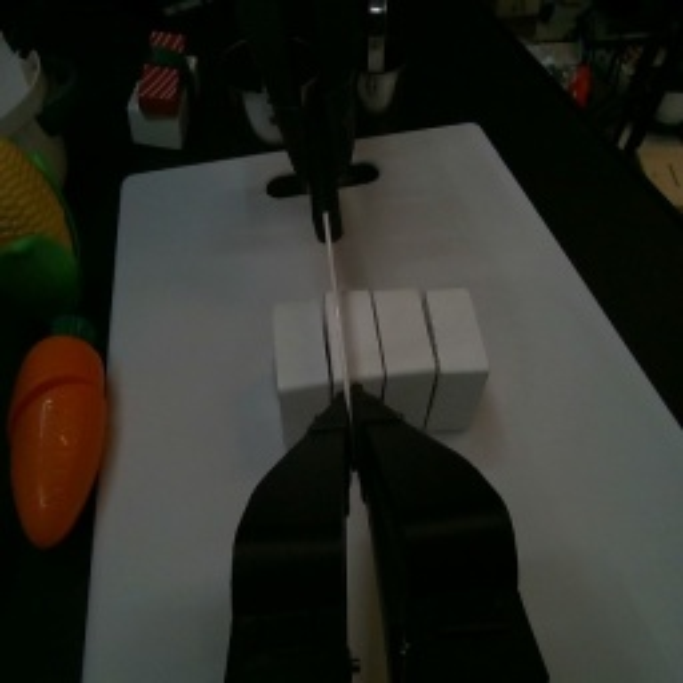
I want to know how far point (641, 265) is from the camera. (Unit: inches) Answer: 10.5 in.
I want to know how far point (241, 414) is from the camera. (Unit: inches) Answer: 7.9 in.
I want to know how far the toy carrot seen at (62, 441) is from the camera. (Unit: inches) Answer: 6.5 in.
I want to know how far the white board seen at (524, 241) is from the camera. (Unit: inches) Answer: 10.7 in.
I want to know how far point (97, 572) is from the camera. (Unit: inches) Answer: 6.5 in.
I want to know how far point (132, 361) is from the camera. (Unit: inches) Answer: 8.4 in.
